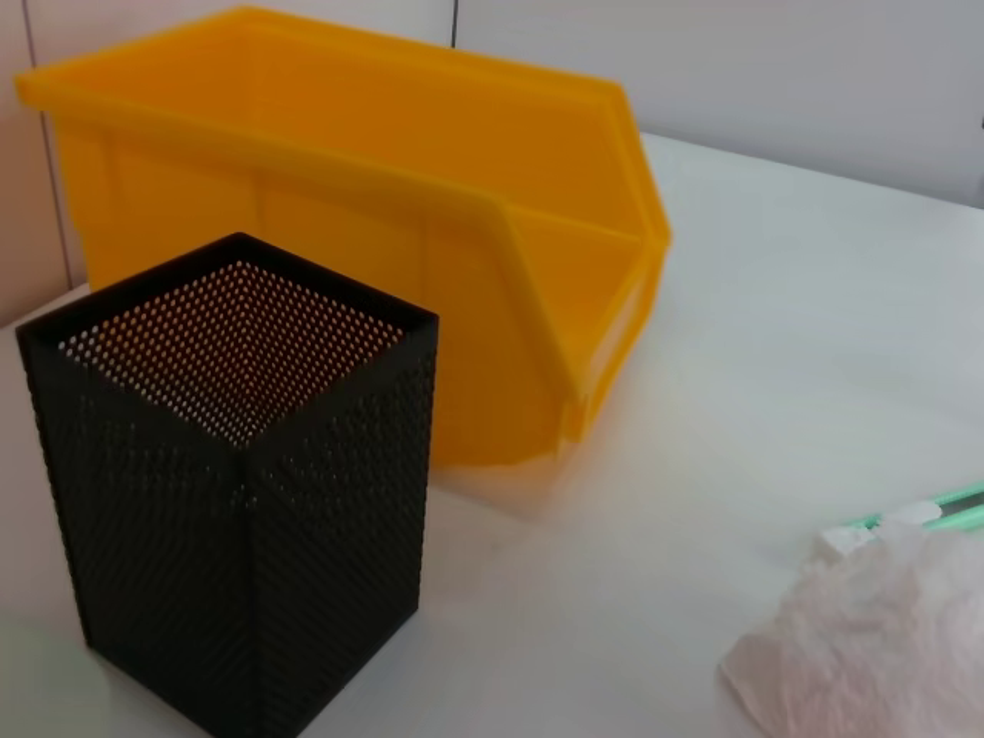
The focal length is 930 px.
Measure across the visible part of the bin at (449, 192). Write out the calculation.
Actual size ~ 23.8 cm
Edge pixels: (64, 177), (653, 300)
Apparent size = sqrt((653 - 64)**2 + (300 - 177)**2) = 602 px
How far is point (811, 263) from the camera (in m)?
0.538
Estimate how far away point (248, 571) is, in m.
0.208
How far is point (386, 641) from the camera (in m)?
0.286
